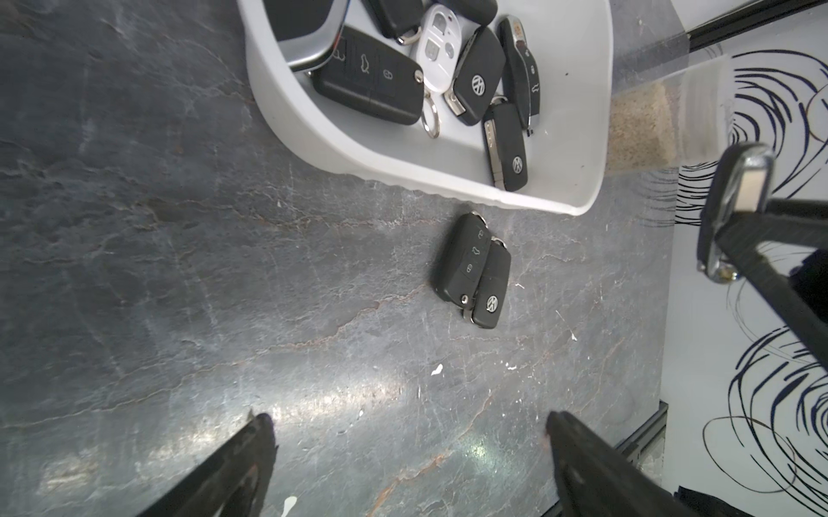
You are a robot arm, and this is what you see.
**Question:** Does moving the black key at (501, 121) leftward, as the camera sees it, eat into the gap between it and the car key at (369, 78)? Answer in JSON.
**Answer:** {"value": "yes"}

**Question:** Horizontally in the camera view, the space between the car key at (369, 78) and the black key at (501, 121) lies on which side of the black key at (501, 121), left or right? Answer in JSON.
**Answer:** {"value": "left"}

